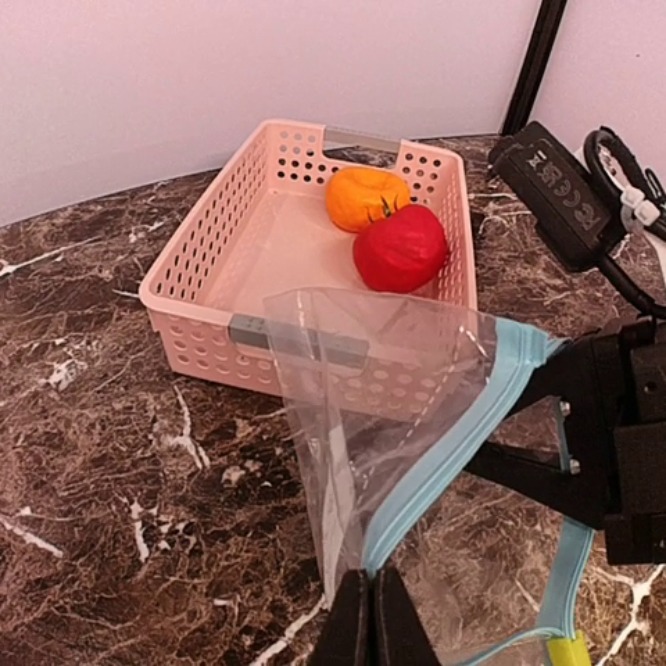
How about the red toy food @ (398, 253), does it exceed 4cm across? Yes.
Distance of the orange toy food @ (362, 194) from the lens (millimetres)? That's 427mm.
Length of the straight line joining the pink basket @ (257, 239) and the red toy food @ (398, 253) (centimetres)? My estimate is 15.1cm.
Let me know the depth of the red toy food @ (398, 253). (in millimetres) Close to 370mm.
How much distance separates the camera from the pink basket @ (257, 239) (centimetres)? 44.3cm.
